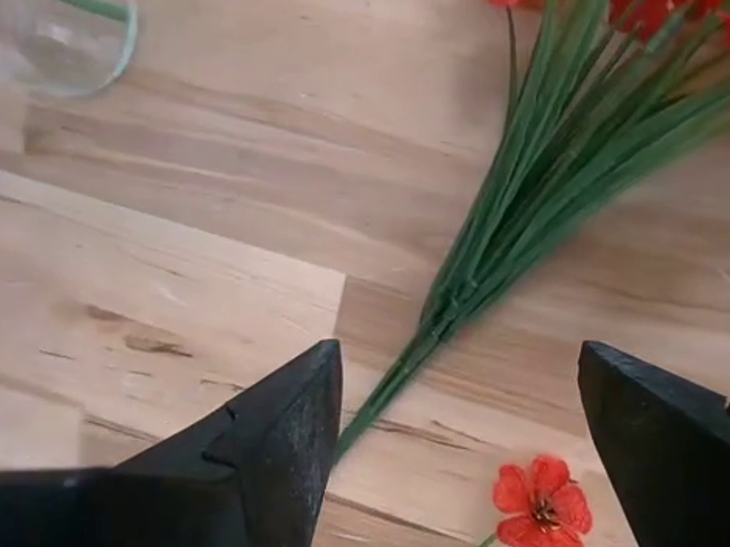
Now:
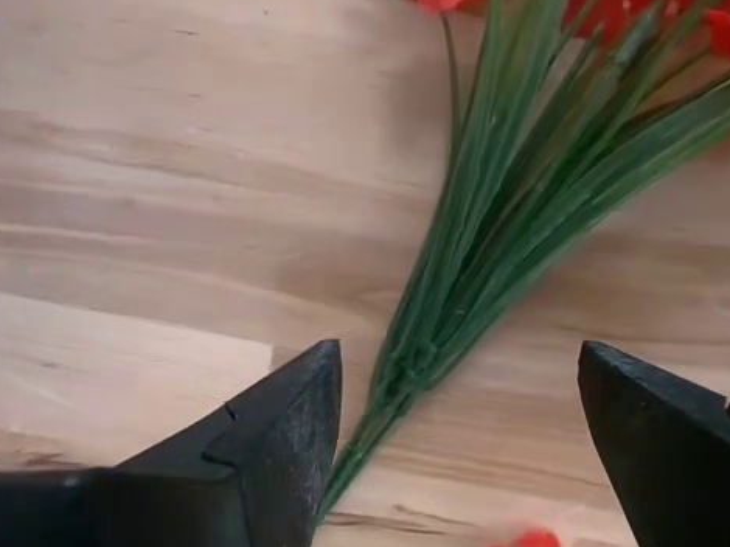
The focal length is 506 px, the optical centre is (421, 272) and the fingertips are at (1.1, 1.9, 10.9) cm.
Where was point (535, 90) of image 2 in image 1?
[575, 75]
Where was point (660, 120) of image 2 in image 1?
[675, 105]
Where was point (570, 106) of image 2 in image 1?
[608, 90]
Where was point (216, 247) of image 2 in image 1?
[309, 190]
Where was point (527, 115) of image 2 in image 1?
[569, 96]
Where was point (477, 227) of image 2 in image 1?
[519, 185]
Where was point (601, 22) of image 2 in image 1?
[640, 20]
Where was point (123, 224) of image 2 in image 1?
[241, 167]
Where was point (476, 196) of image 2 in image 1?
[520, 160]
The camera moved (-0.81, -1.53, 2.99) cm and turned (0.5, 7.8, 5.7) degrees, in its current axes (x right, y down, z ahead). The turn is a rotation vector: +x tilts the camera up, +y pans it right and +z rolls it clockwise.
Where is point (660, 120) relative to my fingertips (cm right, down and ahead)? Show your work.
Same point in image 1: (675, 105)
Lens distortion: small
Without the rotation = (675, 105) rotated by (-0.5, -7.8, -5.7) degrees = (577, 99)
Disparity in x = 577 - 660 = -83 px
Pixels from centre = 577 - 421 = 156 px
Depth = (focal length * move right - pixels from centre * move ahead) / disparity = (506 * (-0.81) - 156 * 2.99) / (-83) = (-409.86 - 466.44) / (-83) = -876.3 / (-83) = 10.6 cm
Right of the camera = (x - centre x) * depth / focal length = (660 - 421) * 10.6 / 506 = 5.0 cm
Down from the camera = (y - centre y) * depth / focal length = (120 - 272) * 10.6 / 506 = -3.2 cm
From the fingertips = (right, down, depth) - fingertips = (5.0, -3.2, 10.6) - (1.1, 1.9, 10.9) = (3.9, -5.1, -0.3) cm
Would closing now pinch that exact spot? no
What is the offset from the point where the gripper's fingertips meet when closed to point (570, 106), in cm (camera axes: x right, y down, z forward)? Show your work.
Same point in image 1: (608, 90)
Lens distortion: small
Without the rotation = (608, 90) rotated by (-0.5, -7.8, -5.7) degrees = (515, 88)
Disparity in x = 515 - 570 = -55 px
Pixels from centre = 515 - 421 = 94 px
Depth = (focal length * move right - pixels from centre * move ahead) / disparity = (506 * (-0.81) - 94 * 2.99) / (-55) = (-409.86 - 281.06) / (-55) = -690.92 / (-55) = 12.6 cm
Right of the camera = (x - centre x) * depth / focal length = (570 - 421) * 12.6 / 506 = 3.7 cm
Down from the camera = (y - centre y) * depth / focal length = (106 - 272) * 12.6 / 506 = -4.1 cm
From the fingertips = (right, down, depth) - fingertips = (3.7, -4.1, 12.6) - (1.1, 1.9, 10.9) = (2.6, -6.0, 1.7) cm
Would closing now pinch that exact spot? no
